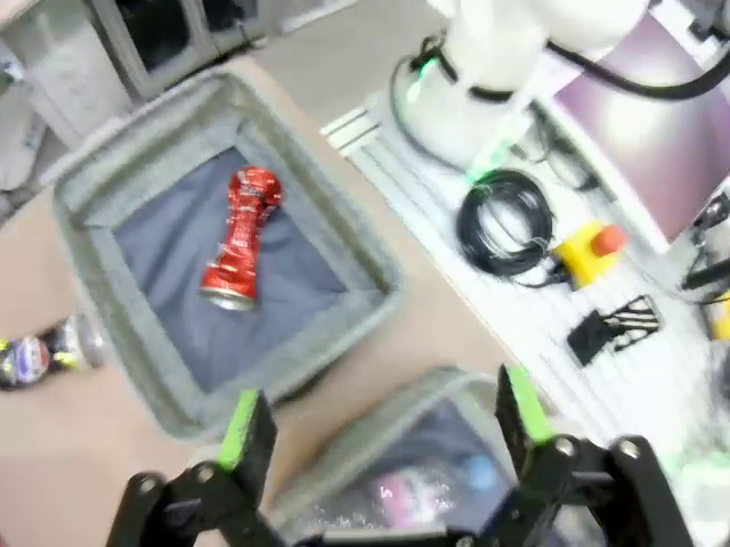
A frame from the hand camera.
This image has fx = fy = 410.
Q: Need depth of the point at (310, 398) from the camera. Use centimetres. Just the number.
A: 36.1
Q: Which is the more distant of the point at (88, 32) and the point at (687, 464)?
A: point at (88, 32)
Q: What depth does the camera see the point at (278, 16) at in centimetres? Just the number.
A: 139.2
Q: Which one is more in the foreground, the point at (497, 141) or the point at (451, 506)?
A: point at (451, 506)
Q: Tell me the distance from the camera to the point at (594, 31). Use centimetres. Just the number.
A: 28.8
